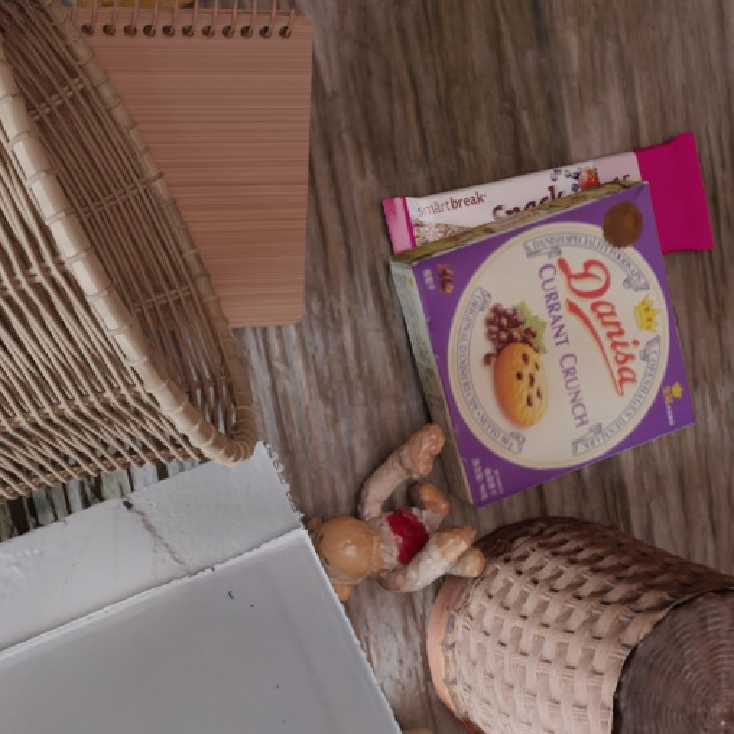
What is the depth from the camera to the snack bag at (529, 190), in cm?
76.1
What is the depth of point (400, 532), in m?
0.694
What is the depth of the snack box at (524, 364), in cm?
74.4
